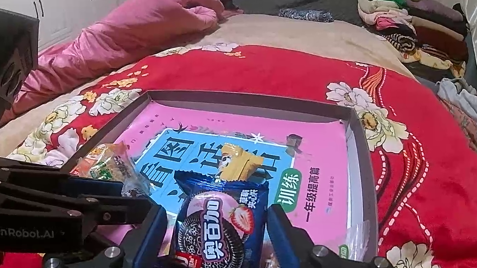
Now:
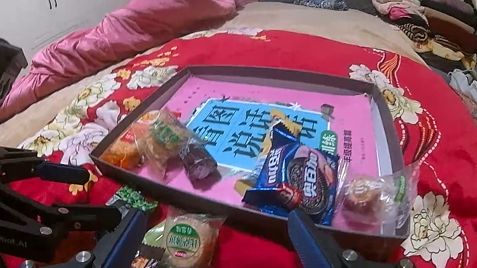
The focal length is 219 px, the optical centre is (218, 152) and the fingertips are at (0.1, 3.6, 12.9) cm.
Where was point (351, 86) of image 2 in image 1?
[324, 112]
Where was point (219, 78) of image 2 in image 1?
[179, 104]
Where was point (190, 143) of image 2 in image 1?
[127, 187]
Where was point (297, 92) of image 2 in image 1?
[263, 120]
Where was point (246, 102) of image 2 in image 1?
[203, 134]
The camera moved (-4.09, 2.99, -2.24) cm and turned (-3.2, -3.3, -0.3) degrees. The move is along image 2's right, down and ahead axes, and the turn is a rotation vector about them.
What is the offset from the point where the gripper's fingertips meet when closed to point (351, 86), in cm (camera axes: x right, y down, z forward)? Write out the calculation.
In image 1: (324, 112)
Lens distortion: too large to triangulate
Depth by eye ≈ 25.3 cm
Right of the camera ≈ 18.5 cm
Down from the camera ≈ -9.2 cm
Offset = (right, down, depth) − fingertips = (18.5, -9.2, 25.3) − (0.1, 3.6, 12.9) = (18.4, -12.8, 12.4) cm
Between the fingers? no
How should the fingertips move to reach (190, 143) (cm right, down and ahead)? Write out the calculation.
In image 1: (127, 187)
Lens distortion: too large to triangulate
Depth by eye ≈ 20.5 cm
Right of the camera = (x − centre x) × depth ÷ focal length = (190 − 218) × 20.5 ÷ 219 = -2.6 cm
Down from the camera = (y − centre y) × depth ÷ focal length = (143 − 152) × 20.5 ÷ 219 = -0.8 cm
Offset = (right, down, depth) − fingertips = (-2.6, -0.8, 20.5) − (0.1, 3.6, 12.9) = (-2.7, -4.4, 7.6) cm
Between the fingers? no
